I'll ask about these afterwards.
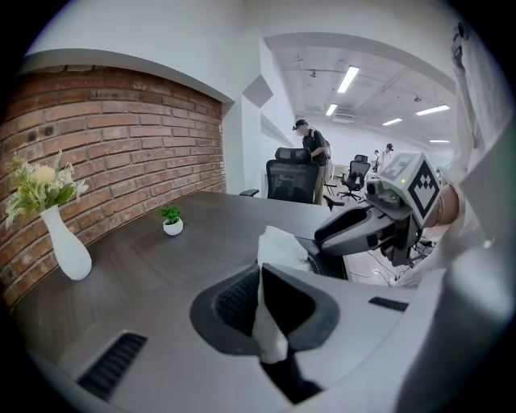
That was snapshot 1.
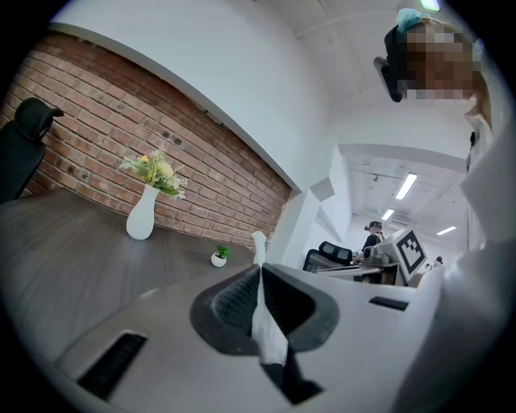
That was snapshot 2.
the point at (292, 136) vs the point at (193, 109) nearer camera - The point at (193, 109)
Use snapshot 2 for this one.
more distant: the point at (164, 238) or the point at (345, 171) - The point at (345, 171)
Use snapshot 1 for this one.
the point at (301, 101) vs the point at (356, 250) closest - The point at (356, 250)
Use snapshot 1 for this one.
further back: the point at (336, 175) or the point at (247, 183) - The point at (336, 175)
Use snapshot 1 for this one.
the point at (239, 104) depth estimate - 0.78m
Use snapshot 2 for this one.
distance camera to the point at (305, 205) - 1.14m
